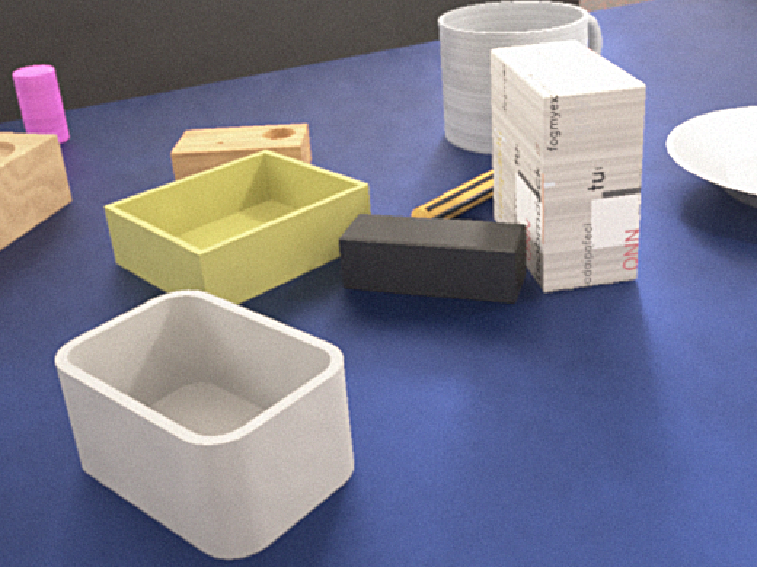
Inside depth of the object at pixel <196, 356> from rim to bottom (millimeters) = 40
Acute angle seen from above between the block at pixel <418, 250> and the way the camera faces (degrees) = 70
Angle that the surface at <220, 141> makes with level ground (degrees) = 0
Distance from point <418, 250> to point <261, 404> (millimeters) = 108
